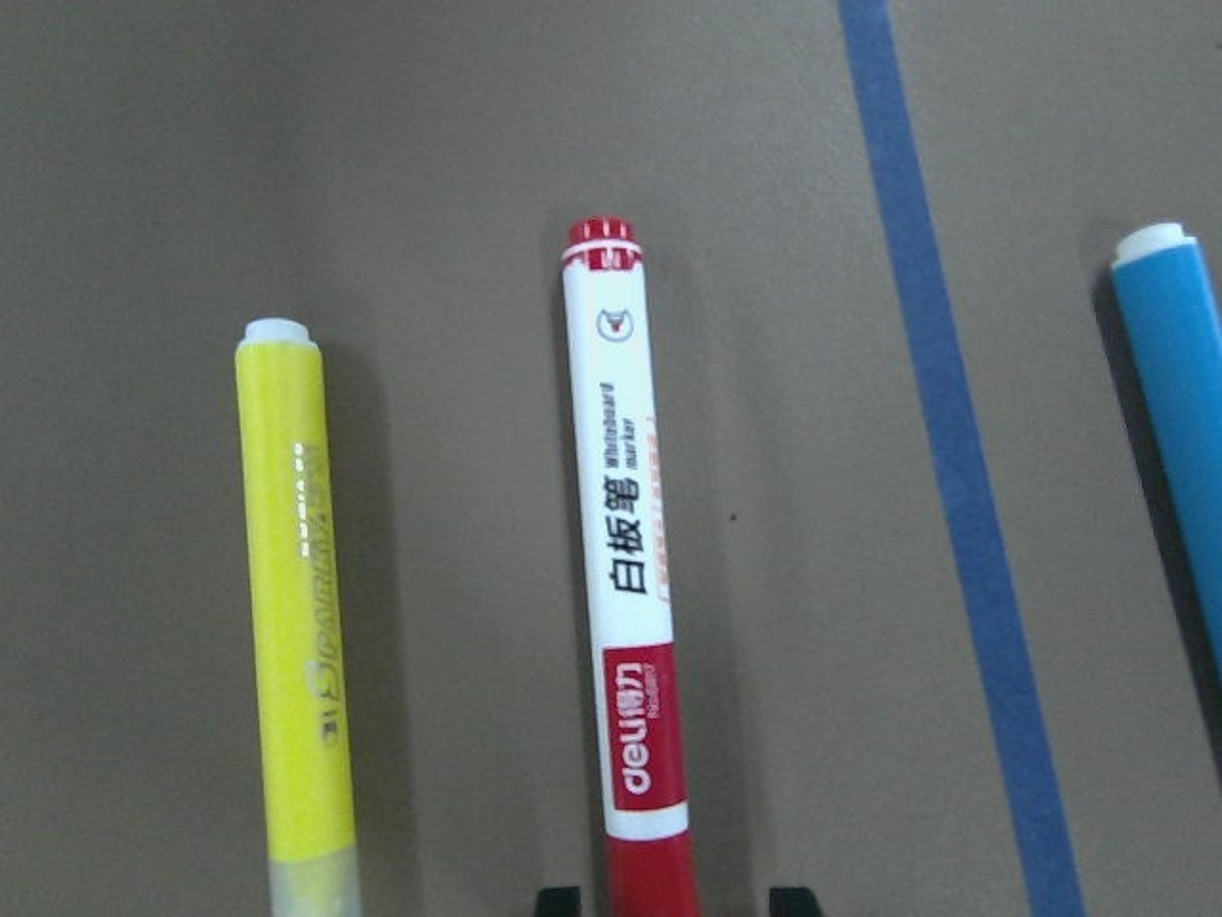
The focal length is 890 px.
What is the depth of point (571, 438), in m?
0.18
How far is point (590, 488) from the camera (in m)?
0.16
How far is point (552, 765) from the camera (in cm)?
16.8
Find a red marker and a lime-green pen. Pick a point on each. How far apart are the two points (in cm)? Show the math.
Red marker: at (604, 268), depth ≈ 16.5 cm
Lime-green pen: at (287, 469), depth ≈ 16.3 cm
Difference across the image ≈ 6.9 cm
Depth difference = 16.5 - 16.3 = 0.2 cm
Total distance = √(difference across the image² + depth difference²) = √(6.9² + 0.2²) = 6.9 cm
